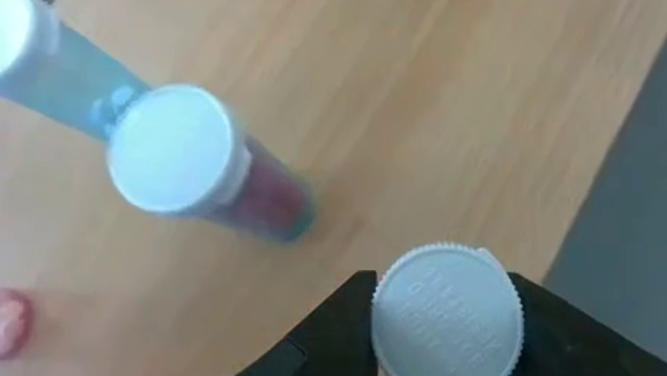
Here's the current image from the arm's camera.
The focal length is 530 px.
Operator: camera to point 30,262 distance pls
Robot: 180 millimetres
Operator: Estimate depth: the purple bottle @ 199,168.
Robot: 105 millimetres
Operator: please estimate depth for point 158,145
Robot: 108 millimetres
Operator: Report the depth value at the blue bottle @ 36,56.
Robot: 125 millimetres
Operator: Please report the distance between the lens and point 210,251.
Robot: 166 millimetres
